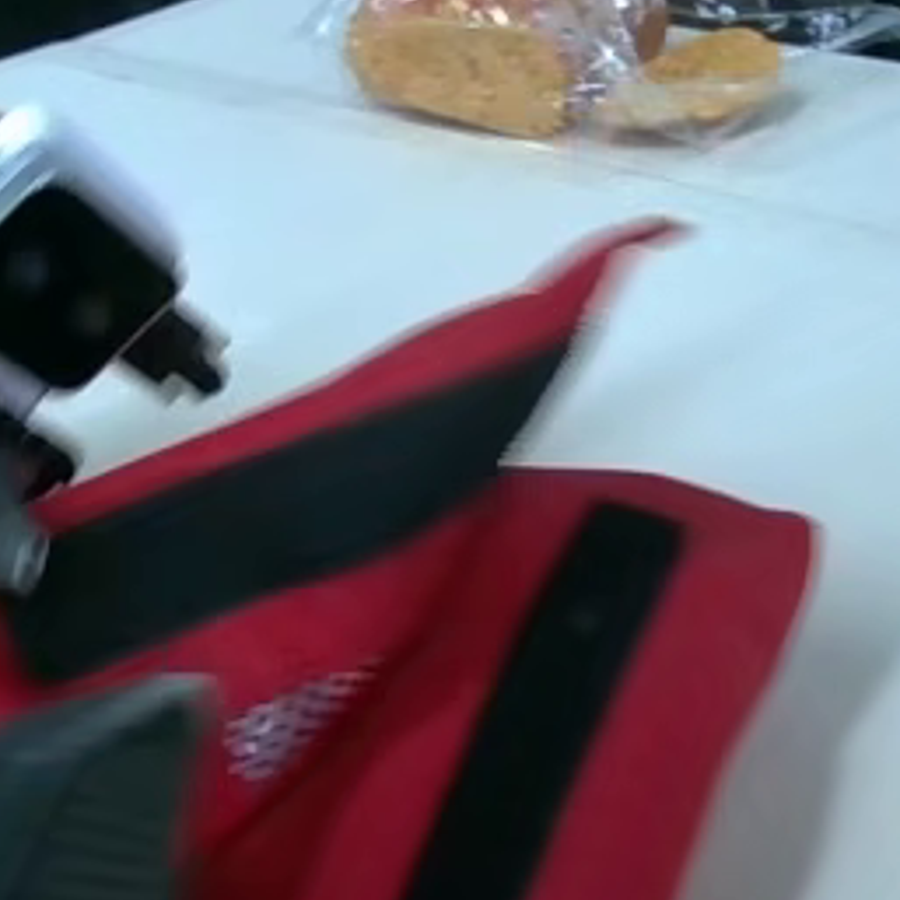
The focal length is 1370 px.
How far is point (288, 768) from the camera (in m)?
0.25
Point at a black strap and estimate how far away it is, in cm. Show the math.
Location: (586, 625)
Opposite edges: (466, 747), (569, 792)
Apparent span = sqrt((569 - 466)^2 + (792 - 747)^2) = 112 px
True span: about 2.2 cm
Depth = focal length * true span / apparent span = 1370 * 2.2 / 112 = 26.9 cm
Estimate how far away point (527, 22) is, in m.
0.60
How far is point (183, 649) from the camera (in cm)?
24.3
